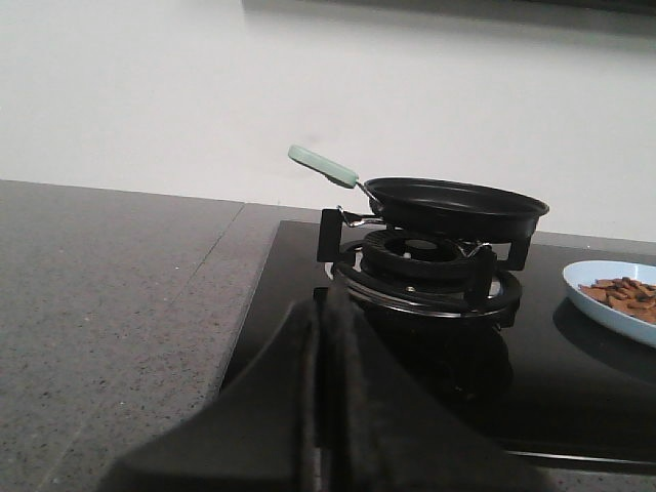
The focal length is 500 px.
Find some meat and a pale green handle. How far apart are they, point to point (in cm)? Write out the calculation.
Meat: at (622, 293), depth: about 46.4 cm
Pale green handle: at (323, 165), depth: about 41.2 cm
Offset across the image: about 29.5 cm
Depth offset = 46.4 - 41.2 = 5.2 cm
Distance = sqrt(offset across the image^2 + depth offset^2) = sqrt(29.5^2 + 5.2^2) = 30.0 cm
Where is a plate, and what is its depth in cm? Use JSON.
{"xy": [584, 275], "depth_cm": 52.2}
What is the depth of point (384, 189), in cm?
53.0
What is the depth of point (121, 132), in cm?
72.8
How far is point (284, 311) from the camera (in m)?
0.400
